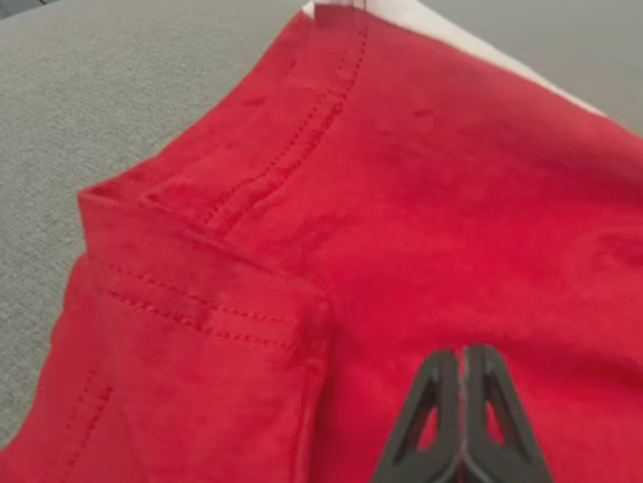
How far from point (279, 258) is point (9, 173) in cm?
22.3

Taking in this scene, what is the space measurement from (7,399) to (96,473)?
0.094m

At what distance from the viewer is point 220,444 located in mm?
114

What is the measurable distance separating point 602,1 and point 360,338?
53.0cm

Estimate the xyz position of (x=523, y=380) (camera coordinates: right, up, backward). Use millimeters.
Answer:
(39, -27, -117)

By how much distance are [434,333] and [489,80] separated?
0.192ft

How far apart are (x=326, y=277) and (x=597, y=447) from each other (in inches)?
2.64

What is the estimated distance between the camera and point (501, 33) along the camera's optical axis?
640 mm

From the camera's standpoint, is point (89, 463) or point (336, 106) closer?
point (89, 463)

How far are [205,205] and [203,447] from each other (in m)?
0.058

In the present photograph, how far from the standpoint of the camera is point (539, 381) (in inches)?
4.54

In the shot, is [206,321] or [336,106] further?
[336,106]

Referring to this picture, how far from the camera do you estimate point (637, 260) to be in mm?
122

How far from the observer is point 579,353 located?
11.3cm

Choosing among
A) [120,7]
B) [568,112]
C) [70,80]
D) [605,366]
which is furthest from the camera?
[120,7]

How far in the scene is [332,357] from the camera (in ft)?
0.430

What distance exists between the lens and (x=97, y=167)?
0.999 feet

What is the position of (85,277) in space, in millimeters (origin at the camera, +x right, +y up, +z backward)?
(-52, -9, -154)

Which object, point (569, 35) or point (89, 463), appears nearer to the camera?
point (89, 463)

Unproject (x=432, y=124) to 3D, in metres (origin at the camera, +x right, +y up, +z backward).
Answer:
(0.025, 0.027, -0.146)

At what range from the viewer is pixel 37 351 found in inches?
8.66

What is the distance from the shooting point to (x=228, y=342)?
128mm

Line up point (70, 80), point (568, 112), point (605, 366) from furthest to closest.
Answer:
point (70, 80), point (568, 112), point (605, 366)
